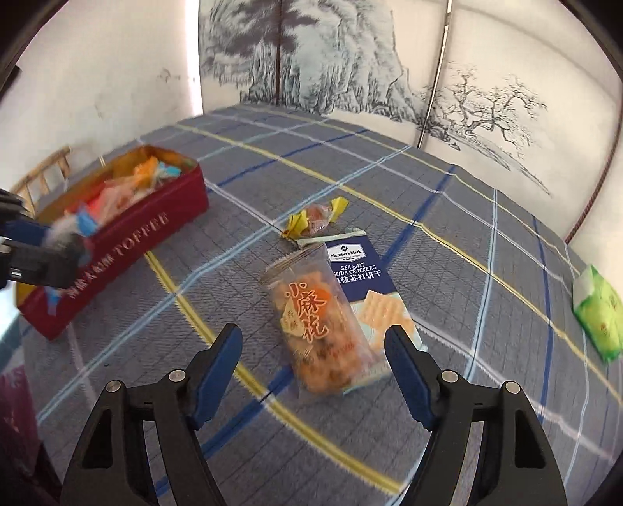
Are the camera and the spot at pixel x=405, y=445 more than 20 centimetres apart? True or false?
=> false
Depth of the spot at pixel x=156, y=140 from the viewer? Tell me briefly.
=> About 40 centimetres from the camera.
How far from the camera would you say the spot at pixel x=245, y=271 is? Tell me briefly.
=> Approximately 18 centimetres.
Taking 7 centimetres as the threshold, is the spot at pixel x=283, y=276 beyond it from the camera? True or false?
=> true
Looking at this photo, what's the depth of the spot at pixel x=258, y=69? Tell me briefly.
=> Roughly 62 centimetres from the viewpoint.
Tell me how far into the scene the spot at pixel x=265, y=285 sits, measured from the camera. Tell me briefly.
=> 17 centimetres from the camera.
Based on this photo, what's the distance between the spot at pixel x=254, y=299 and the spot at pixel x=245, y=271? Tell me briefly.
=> Roughly 3 centimetres.
